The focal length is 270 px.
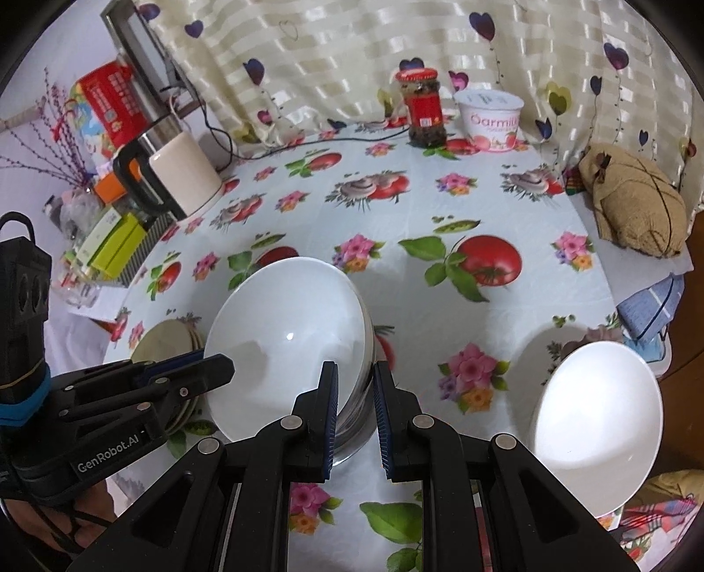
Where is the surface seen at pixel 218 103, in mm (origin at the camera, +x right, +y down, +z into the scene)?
(-284, -420, 416)

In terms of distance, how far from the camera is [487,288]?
0.226 m

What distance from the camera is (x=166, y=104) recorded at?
479mm

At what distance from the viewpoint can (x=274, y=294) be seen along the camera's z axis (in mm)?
175

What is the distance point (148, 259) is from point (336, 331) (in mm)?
583

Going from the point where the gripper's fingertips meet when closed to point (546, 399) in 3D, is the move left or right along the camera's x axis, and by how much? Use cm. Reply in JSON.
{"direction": "right", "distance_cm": 10.7}

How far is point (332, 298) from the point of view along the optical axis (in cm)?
16.6

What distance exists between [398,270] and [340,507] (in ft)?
0.727

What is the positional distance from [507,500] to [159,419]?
0.423ft

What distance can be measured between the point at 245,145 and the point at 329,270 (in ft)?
1.939

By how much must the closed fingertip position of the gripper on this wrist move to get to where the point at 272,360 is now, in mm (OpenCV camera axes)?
(-56, 6, 50)

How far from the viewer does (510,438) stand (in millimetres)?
64

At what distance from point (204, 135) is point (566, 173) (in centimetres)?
90.5

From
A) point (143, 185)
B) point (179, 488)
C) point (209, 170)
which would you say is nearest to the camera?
point (179, 488)

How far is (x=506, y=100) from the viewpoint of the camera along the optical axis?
283mm

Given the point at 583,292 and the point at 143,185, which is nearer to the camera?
the point at 583,292

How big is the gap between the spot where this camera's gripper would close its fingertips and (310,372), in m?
0.055

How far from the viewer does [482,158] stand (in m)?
0.339

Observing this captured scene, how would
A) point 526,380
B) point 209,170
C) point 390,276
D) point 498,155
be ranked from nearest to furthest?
1. point 526,380
2. point 390,276
3. point 498,155
4. point 209,170

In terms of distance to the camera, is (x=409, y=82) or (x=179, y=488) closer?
(x=179, y=488)

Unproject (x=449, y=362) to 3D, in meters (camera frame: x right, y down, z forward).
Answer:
(0.078, 0.050, 0.203)

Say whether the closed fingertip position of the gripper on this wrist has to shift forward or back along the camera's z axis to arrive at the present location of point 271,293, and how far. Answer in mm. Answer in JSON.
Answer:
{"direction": "forward", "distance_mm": 45}

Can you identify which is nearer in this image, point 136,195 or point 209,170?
point 136,195

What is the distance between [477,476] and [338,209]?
1.122ft

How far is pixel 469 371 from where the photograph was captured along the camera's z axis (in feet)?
0.636

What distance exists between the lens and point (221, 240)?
0.402m

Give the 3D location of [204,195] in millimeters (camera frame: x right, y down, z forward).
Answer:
(-307, -219, 479)
